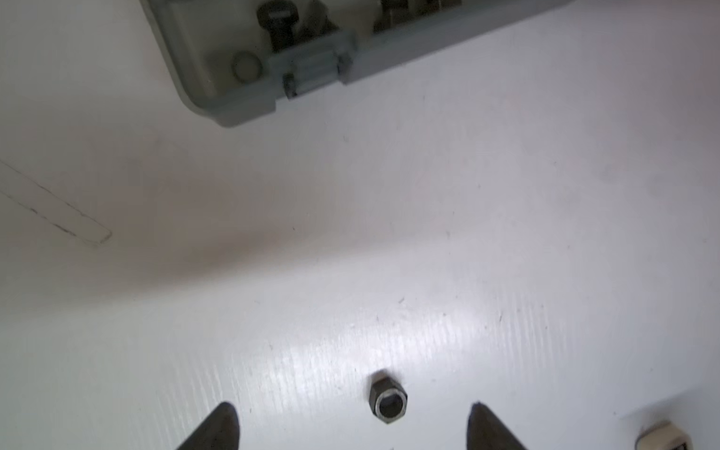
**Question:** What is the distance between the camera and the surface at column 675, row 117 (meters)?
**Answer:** Approximately 0.231 meters

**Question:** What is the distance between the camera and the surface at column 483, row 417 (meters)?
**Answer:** Approximately 0.084 meters

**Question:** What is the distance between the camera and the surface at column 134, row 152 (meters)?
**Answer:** Approximately 0.159 meters

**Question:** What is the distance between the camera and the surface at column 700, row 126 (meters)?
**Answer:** Approximately 0.237 meters

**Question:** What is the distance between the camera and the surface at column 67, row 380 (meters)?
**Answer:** Approximately 0.156 meters

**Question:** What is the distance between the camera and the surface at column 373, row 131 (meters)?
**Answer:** Approximately 0.185 meters

